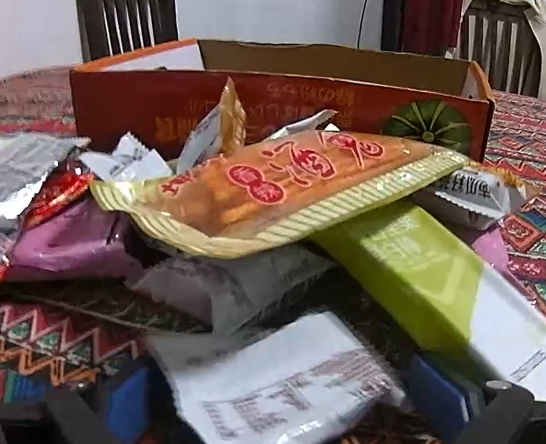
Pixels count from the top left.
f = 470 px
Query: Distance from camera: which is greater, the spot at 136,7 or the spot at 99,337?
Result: The spot at 136,7
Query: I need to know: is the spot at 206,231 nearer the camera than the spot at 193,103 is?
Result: Yes
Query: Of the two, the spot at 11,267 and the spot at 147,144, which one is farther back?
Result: The spot at 147,144
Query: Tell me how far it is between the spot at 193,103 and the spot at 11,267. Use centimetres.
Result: ~18.0cm
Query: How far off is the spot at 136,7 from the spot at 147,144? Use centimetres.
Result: ~97.7cm
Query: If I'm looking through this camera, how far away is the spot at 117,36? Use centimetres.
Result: ~108.3cm
